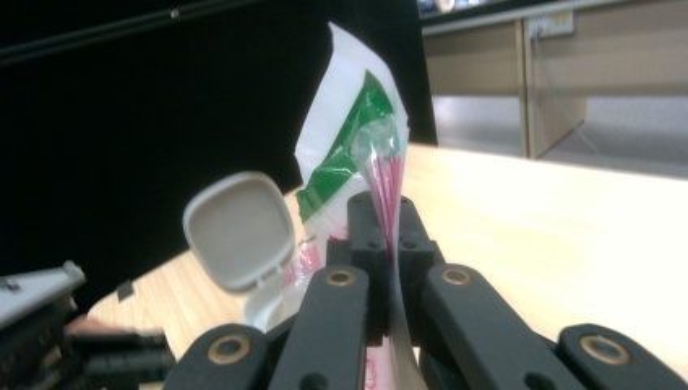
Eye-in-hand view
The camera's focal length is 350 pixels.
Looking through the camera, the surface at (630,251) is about 326 mm away.
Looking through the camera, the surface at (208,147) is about 863 mm away.
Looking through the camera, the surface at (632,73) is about 1316 mm away.
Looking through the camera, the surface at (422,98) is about 1419 mm away.
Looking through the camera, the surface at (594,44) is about 1342 mm away.
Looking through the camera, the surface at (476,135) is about 2178 mm away.
